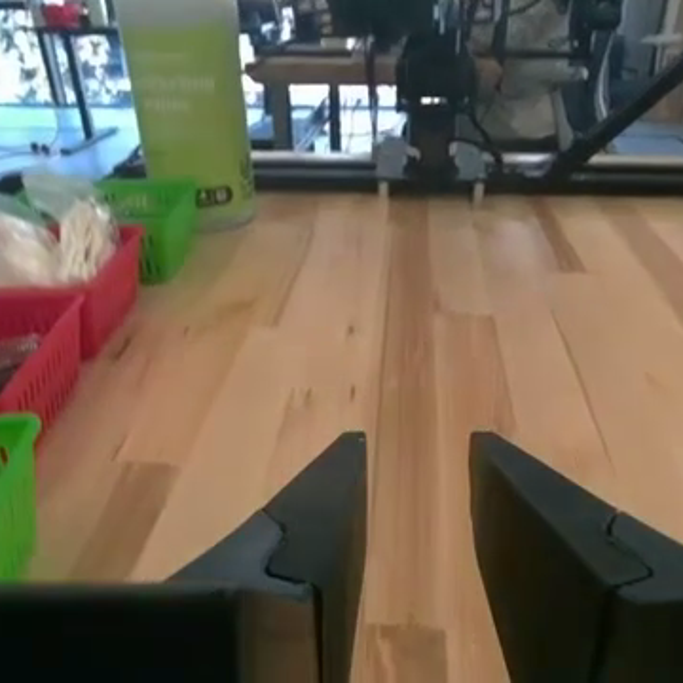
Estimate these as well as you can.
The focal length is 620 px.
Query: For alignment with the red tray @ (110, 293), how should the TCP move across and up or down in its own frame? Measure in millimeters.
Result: 187 left, then 51 down
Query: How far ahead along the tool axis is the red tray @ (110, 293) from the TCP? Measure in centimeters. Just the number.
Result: 30.5
